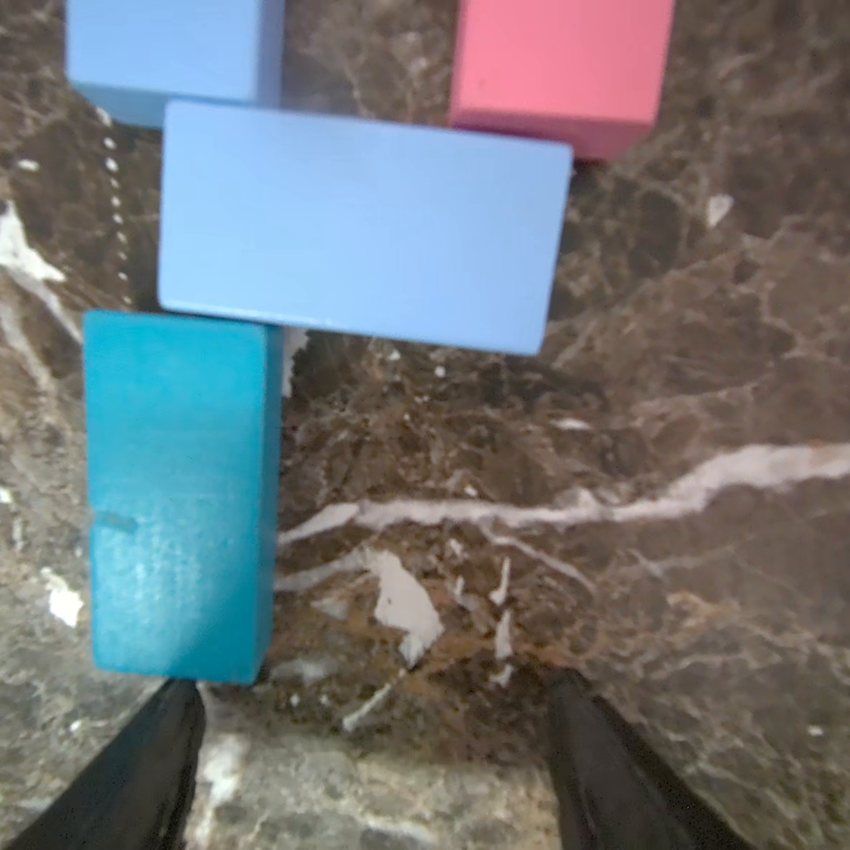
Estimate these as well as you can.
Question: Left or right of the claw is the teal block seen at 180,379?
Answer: Left

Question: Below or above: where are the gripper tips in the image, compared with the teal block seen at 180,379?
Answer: Below

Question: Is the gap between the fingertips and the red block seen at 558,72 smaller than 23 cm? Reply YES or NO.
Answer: YES

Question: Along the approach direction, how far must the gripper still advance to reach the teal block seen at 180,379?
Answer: 0.4 in

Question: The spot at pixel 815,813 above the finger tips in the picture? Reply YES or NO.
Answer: NO

